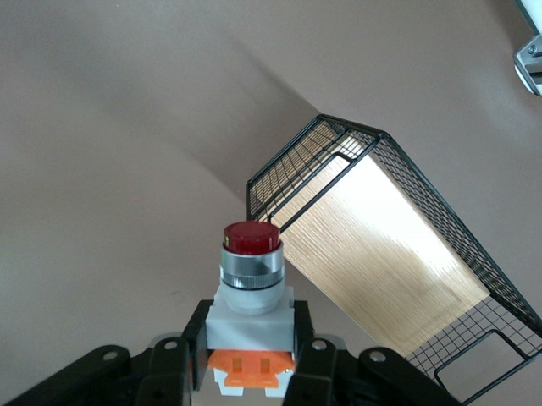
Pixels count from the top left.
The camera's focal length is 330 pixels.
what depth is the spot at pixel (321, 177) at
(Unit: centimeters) 31.4
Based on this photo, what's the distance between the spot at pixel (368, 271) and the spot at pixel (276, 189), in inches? 5.9
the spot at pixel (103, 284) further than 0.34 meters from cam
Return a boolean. true
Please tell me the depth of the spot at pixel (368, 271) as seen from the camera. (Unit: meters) 0.397
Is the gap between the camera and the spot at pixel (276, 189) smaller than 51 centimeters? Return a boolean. true
